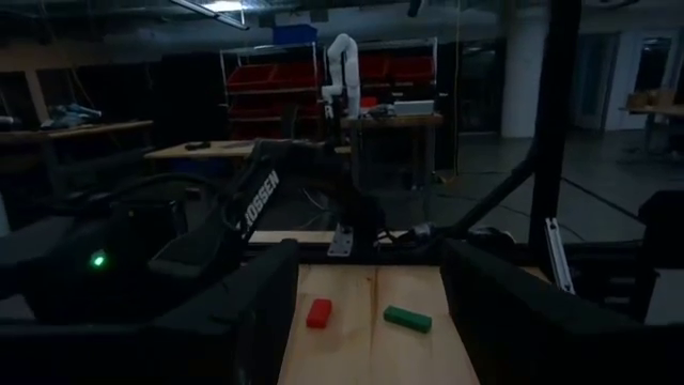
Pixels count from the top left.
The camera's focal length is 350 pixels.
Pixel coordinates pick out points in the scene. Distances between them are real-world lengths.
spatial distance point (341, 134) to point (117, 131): 2.31 m
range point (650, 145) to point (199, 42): 6.21 m
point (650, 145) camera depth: 4.67 m
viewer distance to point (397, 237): 0.84 m
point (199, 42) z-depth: 4.47 m
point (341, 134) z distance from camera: 2.82 m
